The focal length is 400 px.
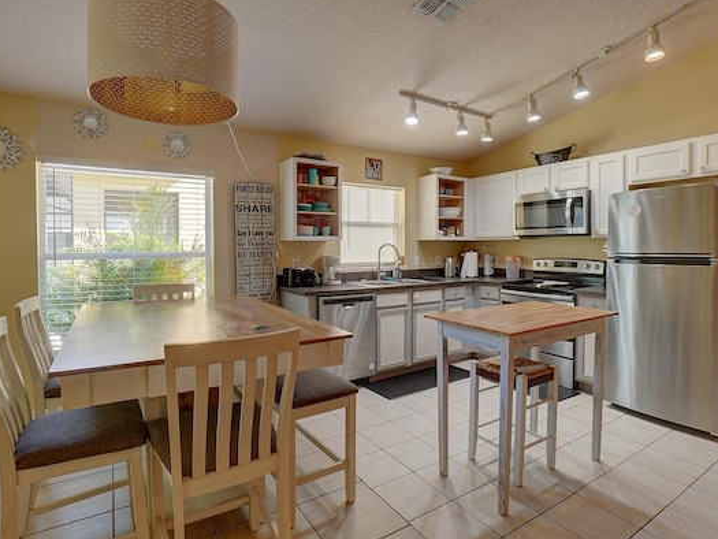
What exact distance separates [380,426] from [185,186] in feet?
8.22

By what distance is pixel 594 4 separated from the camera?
8.49 feet

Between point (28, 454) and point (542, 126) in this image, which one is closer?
point (28, 454)

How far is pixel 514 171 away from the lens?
4.39m

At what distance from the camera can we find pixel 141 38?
1192 mm

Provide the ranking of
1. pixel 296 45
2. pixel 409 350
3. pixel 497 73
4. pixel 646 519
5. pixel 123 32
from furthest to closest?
pixel 409 350, pixel 497 73, pixel 296 45, pixel 646 519, pixel 123 32

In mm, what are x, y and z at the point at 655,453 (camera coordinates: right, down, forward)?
(1810, 1125, 2590)

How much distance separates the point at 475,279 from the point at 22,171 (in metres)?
4.11

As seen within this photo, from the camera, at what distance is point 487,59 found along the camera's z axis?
300cm

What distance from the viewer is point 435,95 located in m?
3.44

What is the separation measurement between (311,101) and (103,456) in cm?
282

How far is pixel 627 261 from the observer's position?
312cm

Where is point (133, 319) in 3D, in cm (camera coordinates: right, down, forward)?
(-121, 27, 207)

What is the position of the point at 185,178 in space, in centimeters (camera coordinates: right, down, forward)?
(-150, -78, 335)

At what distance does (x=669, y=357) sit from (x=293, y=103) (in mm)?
3353

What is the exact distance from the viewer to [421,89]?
10.9 feet

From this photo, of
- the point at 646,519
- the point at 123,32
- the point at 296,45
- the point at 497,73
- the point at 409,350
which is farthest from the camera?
the point at 409,350

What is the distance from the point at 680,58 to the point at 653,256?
1833 millimetres

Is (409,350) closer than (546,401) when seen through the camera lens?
No

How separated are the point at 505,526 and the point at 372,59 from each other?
2.86 m

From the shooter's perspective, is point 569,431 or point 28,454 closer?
point 28,454

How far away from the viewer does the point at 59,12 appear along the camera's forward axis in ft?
6.69

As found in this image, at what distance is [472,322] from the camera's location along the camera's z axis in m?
2.09
